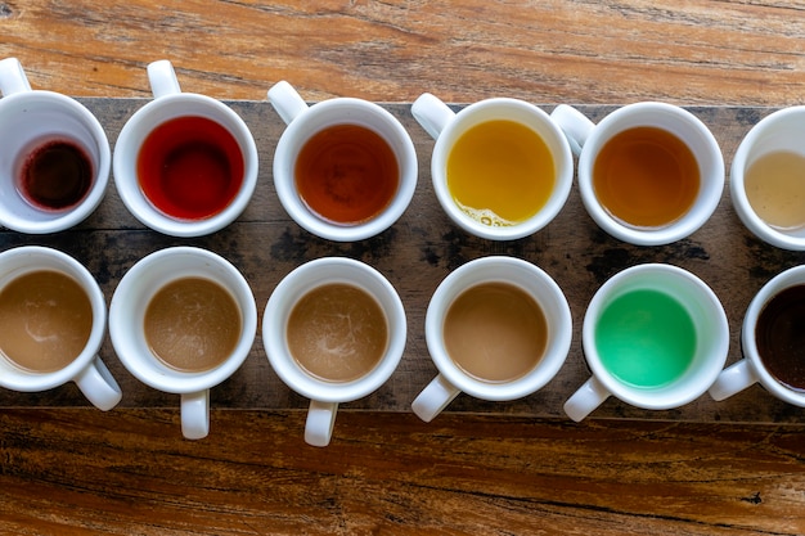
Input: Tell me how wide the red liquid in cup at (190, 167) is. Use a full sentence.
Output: The estimated width of the red liquid in cup at (190, 167) is 4.8 cm.
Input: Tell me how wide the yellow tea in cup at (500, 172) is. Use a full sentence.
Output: The estimated width of the yellow tea in cup at (500, 172) is 5.0 cm.
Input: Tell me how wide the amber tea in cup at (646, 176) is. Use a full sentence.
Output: The estimated width of the amber tea in cup at (646, 176) is 5.0 cm.
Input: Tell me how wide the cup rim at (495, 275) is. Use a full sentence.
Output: The estimated width of the cup rim at (495, 275) is 6.3 cm.
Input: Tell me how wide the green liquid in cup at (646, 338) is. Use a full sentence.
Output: The estimated width of the green liquid in cup at (646, 338) is 4.6 cm.
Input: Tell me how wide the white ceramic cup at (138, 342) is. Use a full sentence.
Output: The estimated width of the white ceramic cup at (138, 342) is 6.4 cm.
